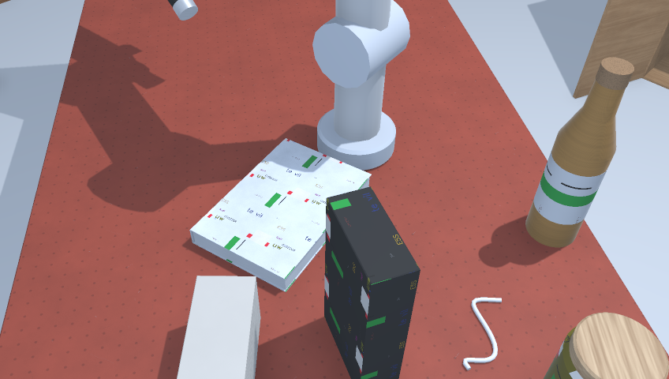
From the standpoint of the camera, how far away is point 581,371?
0.47 m

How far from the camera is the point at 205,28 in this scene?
1.05 m

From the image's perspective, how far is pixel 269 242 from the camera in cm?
67.6

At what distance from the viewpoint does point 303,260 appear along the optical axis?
2.202 ft

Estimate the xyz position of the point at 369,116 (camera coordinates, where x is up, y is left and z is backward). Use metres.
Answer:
(0.092, -0.044, -0.761)

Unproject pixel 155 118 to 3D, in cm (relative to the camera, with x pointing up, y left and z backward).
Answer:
(10.3, 25.8, -86.7)

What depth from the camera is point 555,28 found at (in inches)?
97.06

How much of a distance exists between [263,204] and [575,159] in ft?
1.15

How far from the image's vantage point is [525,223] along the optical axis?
736 millimetres

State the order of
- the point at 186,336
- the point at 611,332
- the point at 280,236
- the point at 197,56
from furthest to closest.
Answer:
the point at 197,56
the point at 280,236
the point at 186,336
the point at 611,332

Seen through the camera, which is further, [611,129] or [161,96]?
[161,96]

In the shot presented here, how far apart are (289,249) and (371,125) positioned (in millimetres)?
206

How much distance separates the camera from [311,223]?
0.70 m

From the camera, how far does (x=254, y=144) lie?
0.83 metres

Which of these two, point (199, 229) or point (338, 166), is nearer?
point (199, 229)

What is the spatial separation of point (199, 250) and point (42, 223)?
0.644 feet

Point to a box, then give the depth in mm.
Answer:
(367, 285), 457 mm

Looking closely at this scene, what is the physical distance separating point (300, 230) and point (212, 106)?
0.30 metres
